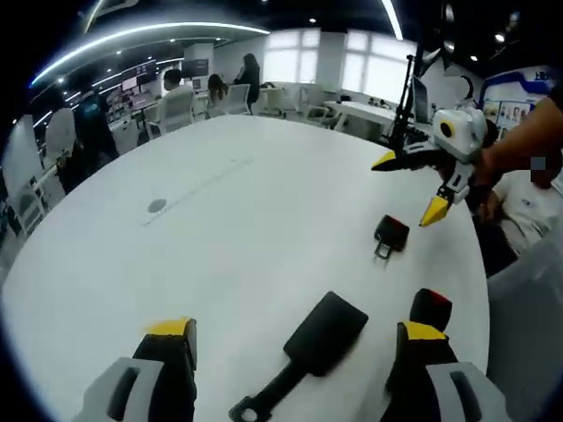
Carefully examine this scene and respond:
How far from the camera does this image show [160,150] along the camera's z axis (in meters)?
0.55

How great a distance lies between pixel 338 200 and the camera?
34.1 cm

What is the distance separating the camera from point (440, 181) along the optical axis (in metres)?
0.49

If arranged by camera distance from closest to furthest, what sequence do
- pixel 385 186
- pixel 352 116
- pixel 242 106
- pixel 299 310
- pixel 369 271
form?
1. pixel 299 310
2. pixel 369 271
3. pixel 385 186
4. pixel 352 116
5. pixel 242 106

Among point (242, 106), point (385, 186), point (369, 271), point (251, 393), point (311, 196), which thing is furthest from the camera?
point (242, 106)

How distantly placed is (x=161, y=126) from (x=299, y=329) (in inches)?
97.50

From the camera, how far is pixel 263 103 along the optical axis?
3817mm

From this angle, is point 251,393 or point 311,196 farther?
point 311,196

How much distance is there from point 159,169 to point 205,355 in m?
0.46

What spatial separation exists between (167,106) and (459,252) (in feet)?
8.40

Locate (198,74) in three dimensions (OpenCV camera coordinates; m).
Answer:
(-1.590, -2.618, 2.784)

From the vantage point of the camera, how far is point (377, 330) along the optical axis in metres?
0.16

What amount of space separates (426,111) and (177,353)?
1144mm

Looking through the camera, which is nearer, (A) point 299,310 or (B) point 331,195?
(A) point 299,310

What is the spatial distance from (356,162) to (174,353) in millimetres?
545

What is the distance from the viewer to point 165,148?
56.4 cm

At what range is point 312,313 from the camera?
0.504ft

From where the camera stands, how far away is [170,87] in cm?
166.2

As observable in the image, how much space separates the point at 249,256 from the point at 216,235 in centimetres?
6.2

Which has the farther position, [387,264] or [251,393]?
[387,264]

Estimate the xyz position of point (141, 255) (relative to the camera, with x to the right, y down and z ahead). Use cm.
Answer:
(-20.2, 5.8, 22.3)

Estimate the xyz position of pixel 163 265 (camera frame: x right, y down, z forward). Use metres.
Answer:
(-0.156, 0.067, 0.215)

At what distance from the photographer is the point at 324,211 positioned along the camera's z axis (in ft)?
1.03
